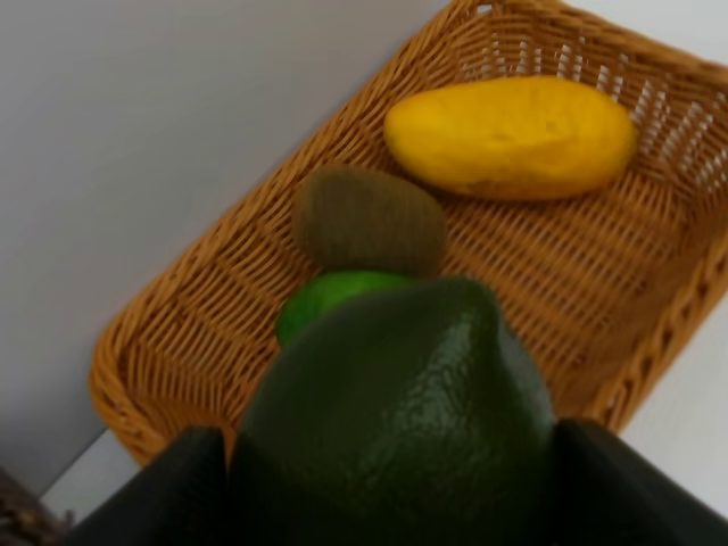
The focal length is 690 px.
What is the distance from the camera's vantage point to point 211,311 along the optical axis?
32.2 centimetres

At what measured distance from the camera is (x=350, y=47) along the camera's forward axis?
335 mm

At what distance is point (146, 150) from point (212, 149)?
0.110 feet

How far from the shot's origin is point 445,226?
0.315 metres

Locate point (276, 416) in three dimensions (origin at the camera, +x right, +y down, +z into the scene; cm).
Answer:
(-1.2, 2.1, 9.7)

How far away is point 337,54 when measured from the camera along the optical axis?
33.0 centimetres

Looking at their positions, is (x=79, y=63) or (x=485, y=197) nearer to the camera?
(x=79, y=63)

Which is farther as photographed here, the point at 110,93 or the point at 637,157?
the point at 637,157

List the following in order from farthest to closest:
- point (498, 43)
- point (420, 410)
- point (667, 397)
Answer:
point (498, 43) > point (667, 397) > point (420, 410)

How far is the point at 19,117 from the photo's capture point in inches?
9.12

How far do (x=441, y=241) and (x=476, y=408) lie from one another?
0.730 ft

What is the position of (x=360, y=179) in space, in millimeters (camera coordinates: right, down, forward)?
(-1, -39, 304)

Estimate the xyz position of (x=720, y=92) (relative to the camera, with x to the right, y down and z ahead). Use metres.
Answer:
(0.155, -0.076, 0.303)

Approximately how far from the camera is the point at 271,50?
299mm

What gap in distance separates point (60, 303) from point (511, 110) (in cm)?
20.8

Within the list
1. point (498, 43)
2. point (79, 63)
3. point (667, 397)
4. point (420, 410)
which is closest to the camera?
point (420, 410)

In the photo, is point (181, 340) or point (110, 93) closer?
point (110, 93)

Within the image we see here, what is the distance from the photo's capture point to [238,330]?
33.1 cm

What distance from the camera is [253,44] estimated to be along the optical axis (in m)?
0.289

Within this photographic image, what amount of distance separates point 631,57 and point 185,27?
0.202 metres

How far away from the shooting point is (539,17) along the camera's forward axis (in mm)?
348

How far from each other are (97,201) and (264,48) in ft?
0.309
